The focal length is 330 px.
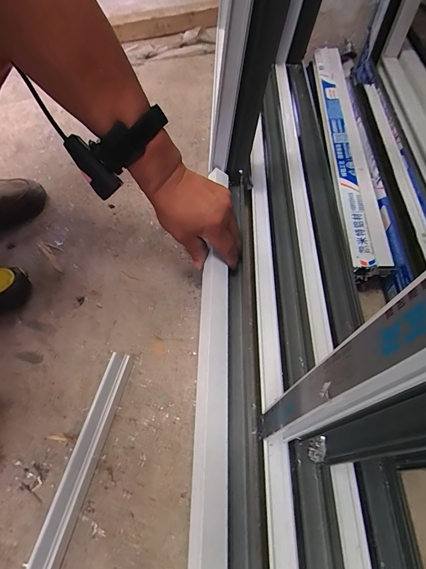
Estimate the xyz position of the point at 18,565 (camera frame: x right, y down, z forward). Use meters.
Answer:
(-0.186, 0.268, 0.310)

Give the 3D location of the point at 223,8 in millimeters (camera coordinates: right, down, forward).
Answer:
(30, -806, 952)

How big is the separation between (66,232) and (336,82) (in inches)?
23.13

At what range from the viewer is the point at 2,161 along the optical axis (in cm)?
68.1

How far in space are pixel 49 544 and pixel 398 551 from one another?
1.050 ft

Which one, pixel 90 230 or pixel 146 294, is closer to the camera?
pixel 146 294

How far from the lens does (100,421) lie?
0.369 meters

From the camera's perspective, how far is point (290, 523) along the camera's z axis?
0.291 meters

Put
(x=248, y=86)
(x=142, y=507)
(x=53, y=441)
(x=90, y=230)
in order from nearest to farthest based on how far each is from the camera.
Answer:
(x=142, y=507), (x=53, y=441), (x=248, y=86), (x=90, y=230)

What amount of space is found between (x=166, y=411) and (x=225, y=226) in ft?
0.721

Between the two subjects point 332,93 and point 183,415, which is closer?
point 183,415

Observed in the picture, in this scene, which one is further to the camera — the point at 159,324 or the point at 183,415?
the point at 159,324

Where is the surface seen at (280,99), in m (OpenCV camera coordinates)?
(0.136, -0.374, 0.658)

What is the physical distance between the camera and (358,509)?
0.284m

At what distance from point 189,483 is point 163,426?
0.063m

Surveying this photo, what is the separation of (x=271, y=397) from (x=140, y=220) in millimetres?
353

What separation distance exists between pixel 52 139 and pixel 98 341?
0.534 metres

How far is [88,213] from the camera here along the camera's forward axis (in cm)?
56.0

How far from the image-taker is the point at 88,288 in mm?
469

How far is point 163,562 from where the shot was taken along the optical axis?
1.001ft

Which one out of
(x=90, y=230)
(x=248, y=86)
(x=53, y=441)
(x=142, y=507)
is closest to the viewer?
(x=142, y=507)

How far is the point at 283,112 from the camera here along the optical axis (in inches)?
24.62

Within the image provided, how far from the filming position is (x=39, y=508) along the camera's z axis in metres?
0.334
